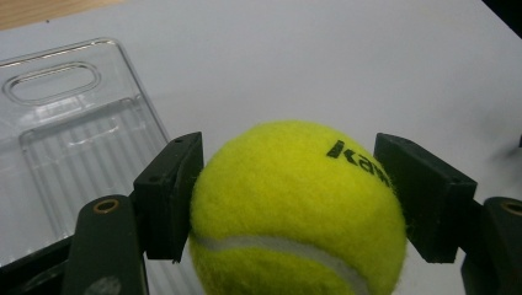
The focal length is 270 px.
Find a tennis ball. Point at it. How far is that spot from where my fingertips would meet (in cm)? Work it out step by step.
Where the fingertips would meet: pixel (284, 152), depth: about 11.2 cm
Tennis ball: pixel (298, 232), depth: about 5.8 cm
Forward = object depth - fingertip depth = 5.8 - 11.2 = -5.4 cm
Right of the fingertips: about -0.2 cm
Down from the fingertips: about 1.6 cm
Distance = sqrt(forward^2 + right^2 + down^2) = sqrt((-5.4)^2 + (-0.2)^2 + 1.6^2) = 5.6 cm
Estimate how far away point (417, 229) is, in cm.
8.0
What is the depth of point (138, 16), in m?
0.287
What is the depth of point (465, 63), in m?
0.379
